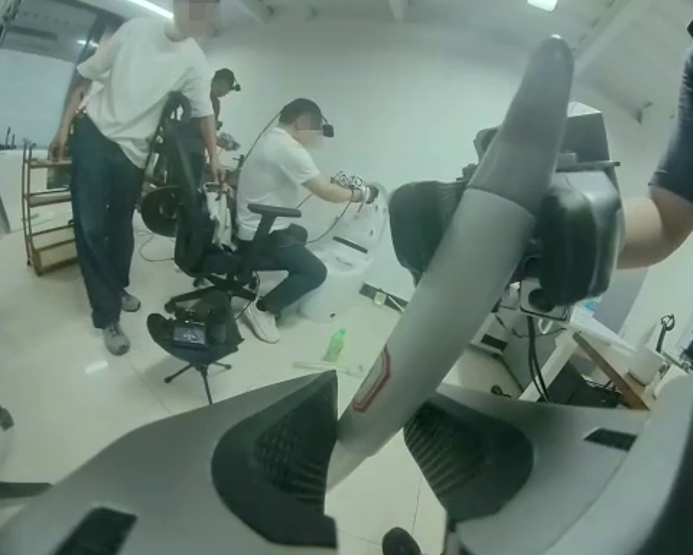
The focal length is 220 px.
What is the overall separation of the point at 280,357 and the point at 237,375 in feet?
0.799

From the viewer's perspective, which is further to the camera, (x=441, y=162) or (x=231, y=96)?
(x=231, y=96)

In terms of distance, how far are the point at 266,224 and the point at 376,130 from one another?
56.51 inches

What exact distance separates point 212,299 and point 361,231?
112.5 cm

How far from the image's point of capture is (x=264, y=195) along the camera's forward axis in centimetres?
99.1

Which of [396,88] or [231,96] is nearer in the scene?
[396,88]

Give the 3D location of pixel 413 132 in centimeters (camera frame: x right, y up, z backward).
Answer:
(55.4, 123.7, -156.8)

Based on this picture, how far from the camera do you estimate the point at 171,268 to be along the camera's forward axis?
55.89 inches

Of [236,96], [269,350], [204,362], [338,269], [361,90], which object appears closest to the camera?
[204,362]

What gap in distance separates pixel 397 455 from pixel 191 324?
947mm

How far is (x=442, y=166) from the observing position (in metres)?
1.561

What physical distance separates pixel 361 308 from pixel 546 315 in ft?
5.785

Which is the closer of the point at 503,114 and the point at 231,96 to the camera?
the point at 503,114

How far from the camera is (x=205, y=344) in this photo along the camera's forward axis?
631mm

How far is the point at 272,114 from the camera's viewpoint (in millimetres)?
1984

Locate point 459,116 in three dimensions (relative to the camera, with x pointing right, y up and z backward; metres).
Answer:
(0.924, 1.343, -1.392)

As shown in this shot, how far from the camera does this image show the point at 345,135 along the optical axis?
5.835 ft

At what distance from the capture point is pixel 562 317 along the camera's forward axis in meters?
0.102

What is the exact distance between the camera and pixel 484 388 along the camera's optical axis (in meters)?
1.274

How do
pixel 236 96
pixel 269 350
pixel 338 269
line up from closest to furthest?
pixel 269 350 < pixel 338 269 < pixel 236 96

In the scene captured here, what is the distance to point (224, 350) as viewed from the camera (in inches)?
24.83

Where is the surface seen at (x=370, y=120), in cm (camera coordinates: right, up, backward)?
(19.0, 140.3, -166.7)

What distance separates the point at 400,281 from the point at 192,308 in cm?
162.6
